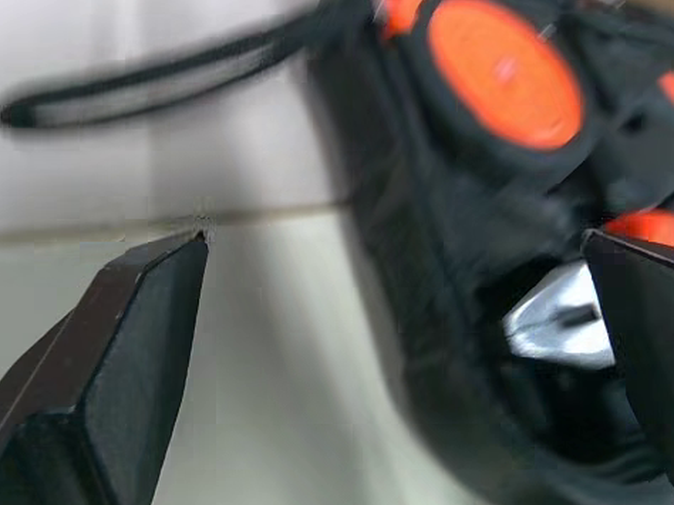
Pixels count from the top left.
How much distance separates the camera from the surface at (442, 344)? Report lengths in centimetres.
Its depth is about 10.8 centimetres.
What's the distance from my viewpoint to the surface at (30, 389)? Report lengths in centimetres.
Its depth is about 6.2 centimetres.
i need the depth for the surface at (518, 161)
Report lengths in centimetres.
12.2 centimetres or so.
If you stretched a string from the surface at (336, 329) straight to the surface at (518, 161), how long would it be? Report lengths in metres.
About 0.055 metres.
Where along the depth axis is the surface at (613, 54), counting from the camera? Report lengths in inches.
Depth: 6.4 inches.
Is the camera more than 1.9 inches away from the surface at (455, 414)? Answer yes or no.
Yes
